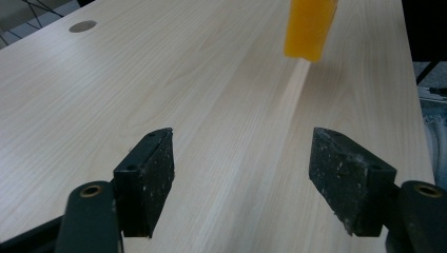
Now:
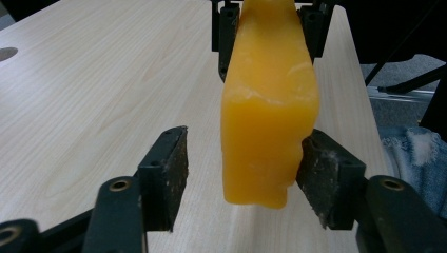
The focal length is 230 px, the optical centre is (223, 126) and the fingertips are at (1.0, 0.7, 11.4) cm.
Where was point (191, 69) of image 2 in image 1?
[243, 41]
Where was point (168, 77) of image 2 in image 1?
[223, 47]
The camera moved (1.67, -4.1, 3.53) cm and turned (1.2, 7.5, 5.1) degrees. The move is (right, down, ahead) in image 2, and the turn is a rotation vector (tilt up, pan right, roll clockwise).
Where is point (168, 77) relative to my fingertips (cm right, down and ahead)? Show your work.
Same point in image 1: (223, 47)
Lens distortion: small
With the camera's turn undone = (223, 47) rotated by (-1.2, -7.5, -5.1) degrees = (186, 53)
Disparity in y = 53 − 77 = -24 px
Pixels from centre = 53 − 126 = -73 px
Depth = (focal length × move down − pixels from centre × move ahead) / disparity = (230 × (-4.1) − (-73) × 3.53) / (-24) = (-943 − (-257.69)) / (-24) = -685.31 / (-24) = 28.6 cm
Right of the camera = (x − centre x) × depth / focal length = (168 − 223) × 28.6 / 230 = -6.8 cm
Down from the camera = (y − centre y) × depth / focal length = (77 − 126) × 28.6 / 230 = -6.1 cm
From the fingertips = (right, down, depth) − fingertips = (-6.8, -6.1, 28.6) − (1.0, 0.7, 11.4) = (-7.8, -6.8, 17.2) cm
Would closing now pinch that exact spot? no
